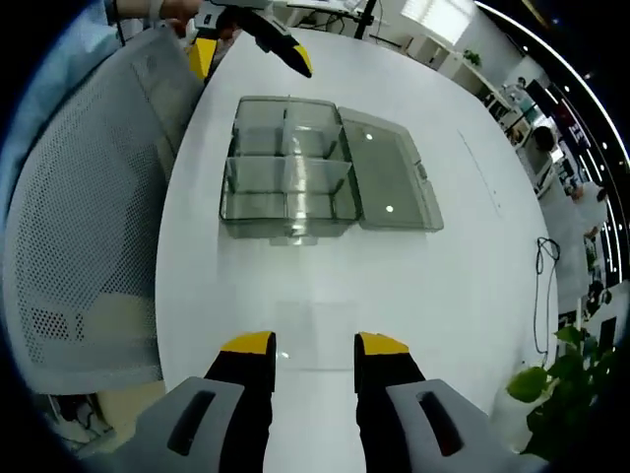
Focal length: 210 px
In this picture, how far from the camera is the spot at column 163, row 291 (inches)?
about 6.3 in
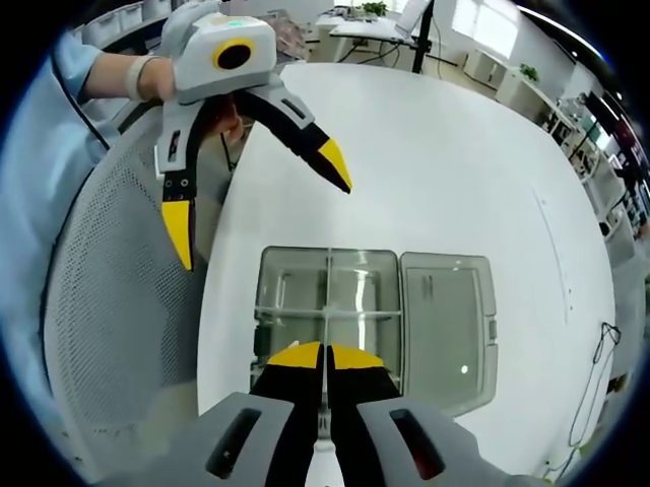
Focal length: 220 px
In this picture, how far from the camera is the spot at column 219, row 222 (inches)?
about 9.6 in
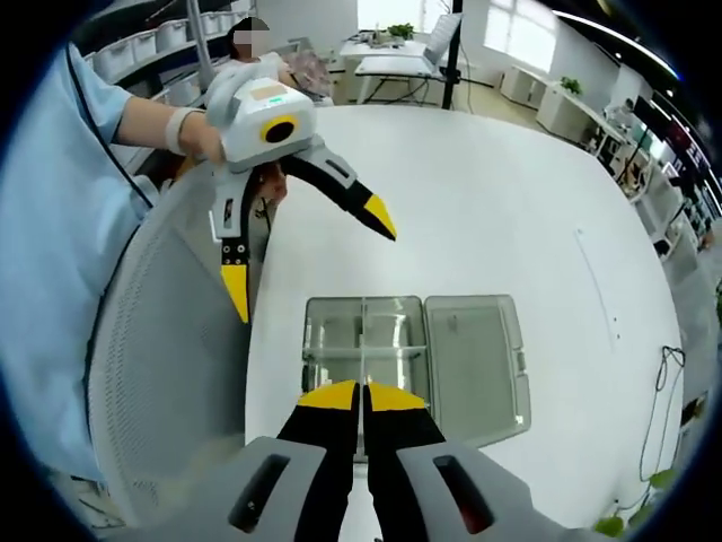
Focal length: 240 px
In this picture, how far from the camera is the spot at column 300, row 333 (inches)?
about 10.4 in
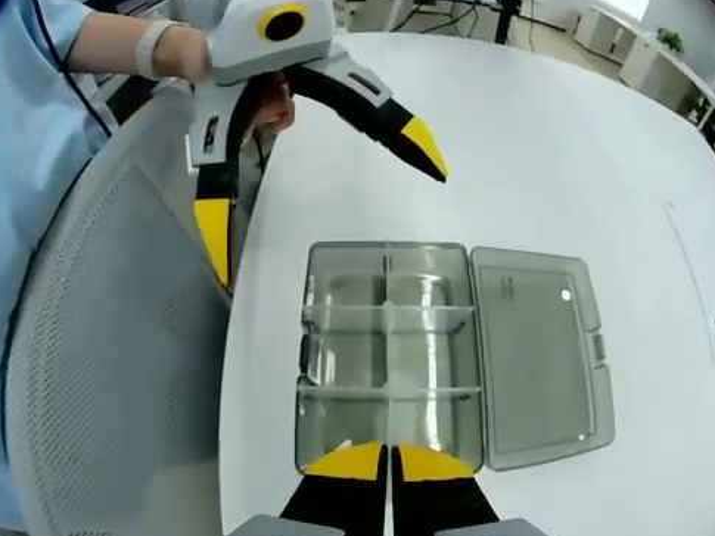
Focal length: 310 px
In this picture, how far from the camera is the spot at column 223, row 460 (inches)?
about 7.8 in
